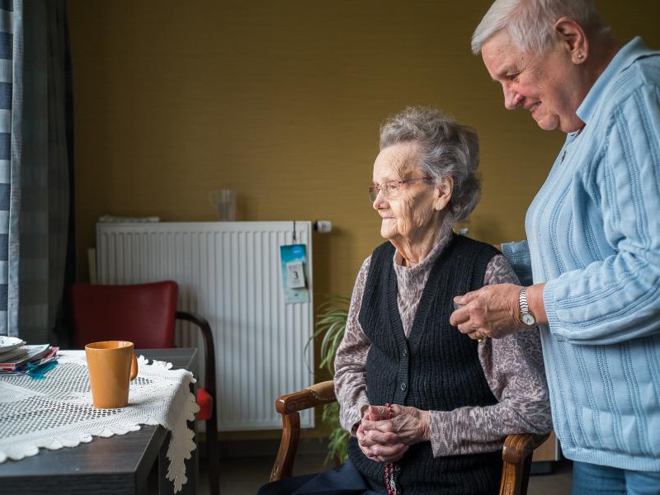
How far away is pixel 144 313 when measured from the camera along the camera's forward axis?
9.67 feet

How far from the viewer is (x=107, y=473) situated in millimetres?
904

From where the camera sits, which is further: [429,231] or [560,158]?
[429,231]

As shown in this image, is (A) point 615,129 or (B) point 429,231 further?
(B) point 429,231

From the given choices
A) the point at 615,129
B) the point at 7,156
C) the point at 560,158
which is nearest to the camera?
the point at 615,129

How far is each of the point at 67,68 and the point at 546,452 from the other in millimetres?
2898

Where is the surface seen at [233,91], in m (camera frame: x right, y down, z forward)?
(-0.49, -0.79, 3.36)

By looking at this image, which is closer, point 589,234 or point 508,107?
point 589,234

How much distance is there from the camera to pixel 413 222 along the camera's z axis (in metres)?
1.67

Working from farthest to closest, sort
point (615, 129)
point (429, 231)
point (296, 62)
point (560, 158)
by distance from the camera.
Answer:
point (296, 62), point (429, 231), point (560, 158), point (615, 129)

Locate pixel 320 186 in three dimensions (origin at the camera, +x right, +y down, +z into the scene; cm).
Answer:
(-5, -32, 341)

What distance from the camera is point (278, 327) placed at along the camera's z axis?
3.23 meters

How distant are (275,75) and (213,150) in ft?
1.64

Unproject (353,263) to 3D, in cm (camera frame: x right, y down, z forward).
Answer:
(12, 8, 344)

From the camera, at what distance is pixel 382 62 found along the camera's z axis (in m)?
3.43

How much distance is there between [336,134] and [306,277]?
77cm

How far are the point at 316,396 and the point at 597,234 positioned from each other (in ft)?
3.04

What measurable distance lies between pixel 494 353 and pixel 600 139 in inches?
24.0

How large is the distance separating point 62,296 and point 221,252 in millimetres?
736

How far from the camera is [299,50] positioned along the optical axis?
338 centimetres

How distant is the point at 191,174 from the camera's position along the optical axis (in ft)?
11.0

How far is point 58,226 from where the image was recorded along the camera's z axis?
2.86 meters

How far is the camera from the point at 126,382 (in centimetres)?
119
